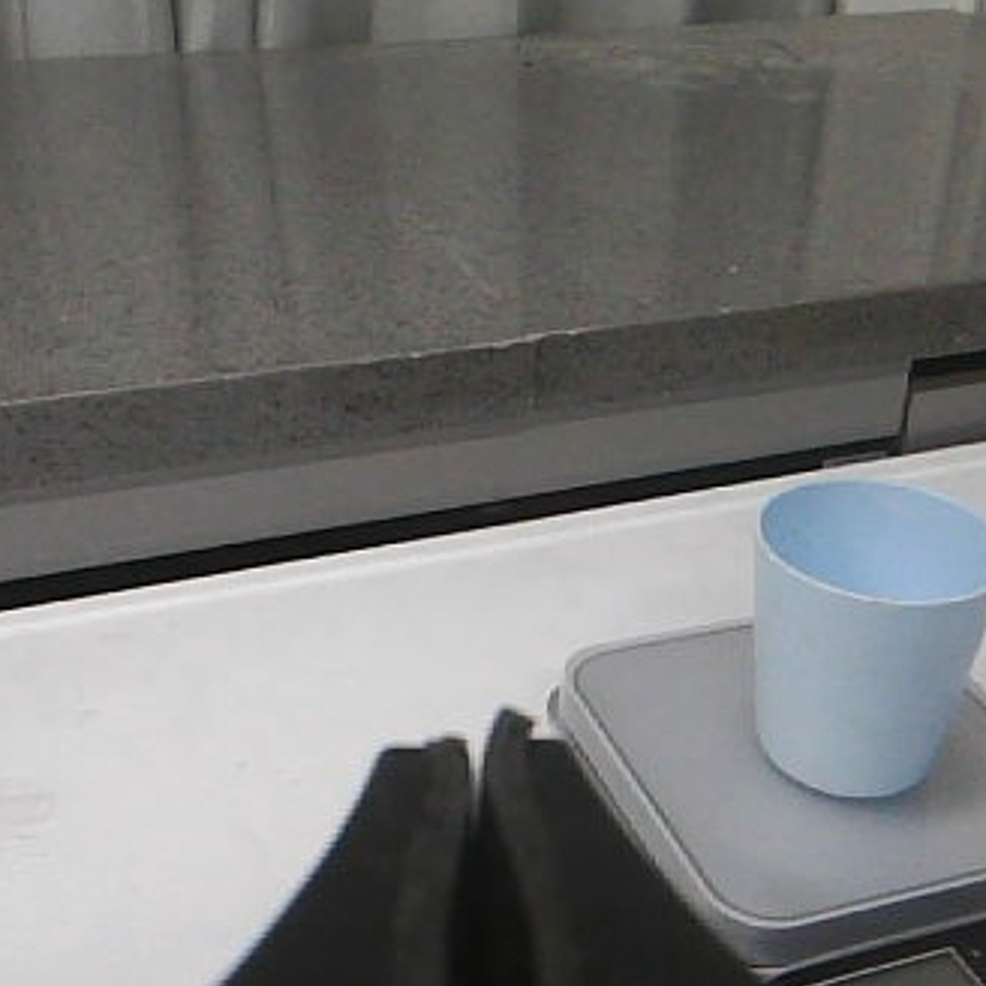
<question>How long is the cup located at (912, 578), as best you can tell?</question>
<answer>10.1 centimeters.</answer>
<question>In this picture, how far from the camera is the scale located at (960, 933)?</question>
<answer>44.5 centimeters.</answer>
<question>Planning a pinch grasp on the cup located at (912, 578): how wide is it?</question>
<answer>6.7 centimeters.</answer>
